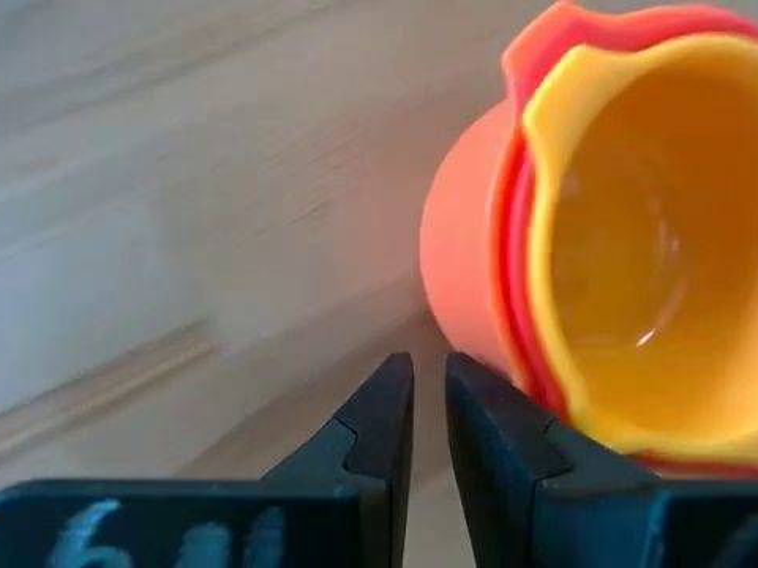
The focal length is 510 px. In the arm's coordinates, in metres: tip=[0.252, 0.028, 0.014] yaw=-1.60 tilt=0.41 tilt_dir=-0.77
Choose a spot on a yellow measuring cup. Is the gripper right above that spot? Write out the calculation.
Yellow measuring cup: at (676, 237)
Going straight down, the gripper lands at: (395, 355)
Gap right in the image ≈ 0.057 m
Gap up in the image ≈ 0.031 m
Image right, in the arm's axes = (cos(yaw), sin(yaw)) = (cos(-1.60), sin(-1.60)) = (-0.029, -1.000)
Image up, in the arm's axes = (-sin(yaw), cos(yaw)) = (1.000, -0.029)
Move = gap right × image right + gap up × image up = 0.057 × (-0.029, -1.000) + 0.031 × (1.000, -0.029) = (0.029, -0.058) m
New position = tip + move = (0.252, 0.028) + (0.029, -0.058) = (0.281, -0.030) m
Distance to move = √(0.029² + (-0.058)²) = 0.065 m
Lined up (within 0.02 m)? 0.065 ≥ 0.02, so no
